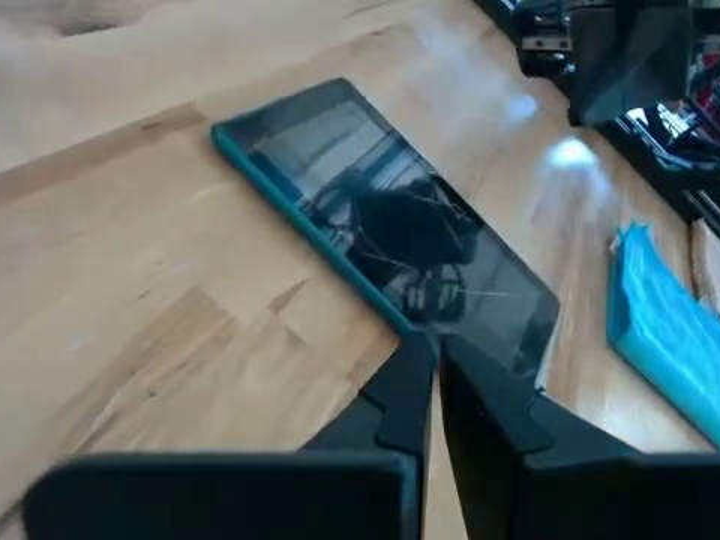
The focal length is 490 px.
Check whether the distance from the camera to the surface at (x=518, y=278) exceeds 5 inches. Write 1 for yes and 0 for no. 1
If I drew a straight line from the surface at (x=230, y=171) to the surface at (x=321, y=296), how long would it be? 2.7 inches
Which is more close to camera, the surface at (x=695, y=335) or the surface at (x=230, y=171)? the surface at (x=230, y=171)
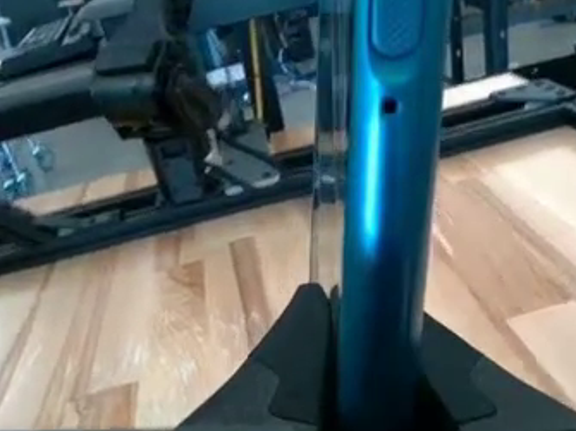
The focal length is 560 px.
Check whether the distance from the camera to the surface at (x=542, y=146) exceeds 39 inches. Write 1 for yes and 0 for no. 0
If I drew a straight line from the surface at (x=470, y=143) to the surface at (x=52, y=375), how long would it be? 16.0 inches
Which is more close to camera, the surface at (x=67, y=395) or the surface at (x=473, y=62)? the surface at (x=67, y=395)
